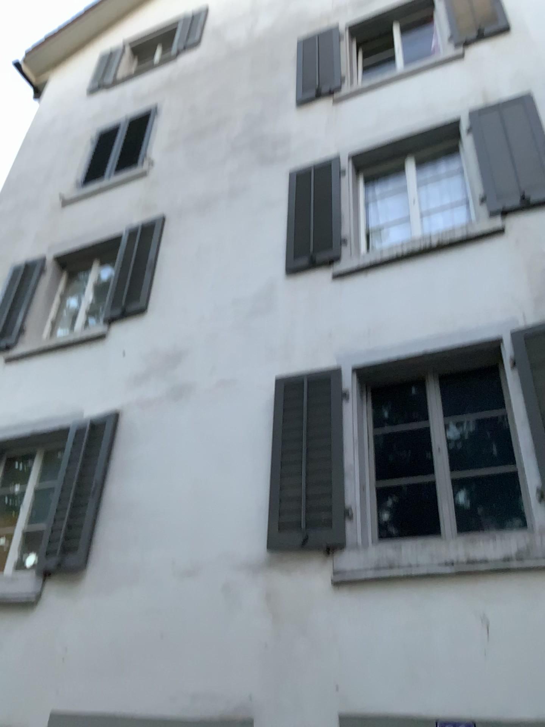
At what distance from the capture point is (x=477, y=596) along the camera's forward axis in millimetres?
3443

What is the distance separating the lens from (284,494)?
4285 mm

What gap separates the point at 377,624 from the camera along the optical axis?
3607 mm

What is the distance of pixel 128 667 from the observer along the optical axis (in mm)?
4188

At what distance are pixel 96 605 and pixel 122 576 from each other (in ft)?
0.88

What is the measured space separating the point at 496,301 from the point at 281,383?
1.73 metres

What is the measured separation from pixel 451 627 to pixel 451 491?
0.90 m

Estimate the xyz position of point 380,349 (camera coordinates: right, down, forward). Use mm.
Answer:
(840, -53, 4695)

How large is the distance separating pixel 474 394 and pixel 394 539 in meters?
1.18

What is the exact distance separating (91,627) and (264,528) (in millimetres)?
1517

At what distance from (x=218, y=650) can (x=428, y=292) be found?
3004 millimetres

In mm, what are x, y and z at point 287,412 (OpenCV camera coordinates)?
(117, 424, 4648)

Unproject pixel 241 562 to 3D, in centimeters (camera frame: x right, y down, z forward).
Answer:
(-21, 143, 424)

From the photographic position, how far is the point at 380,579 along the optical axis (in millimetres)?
3707

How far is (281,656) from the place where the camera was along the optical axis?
3.76 m

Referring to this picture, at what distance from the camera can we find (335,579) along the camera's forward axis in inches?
151

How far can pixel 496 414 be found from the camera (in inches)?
165

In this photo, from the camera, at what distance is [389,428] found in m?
4.53
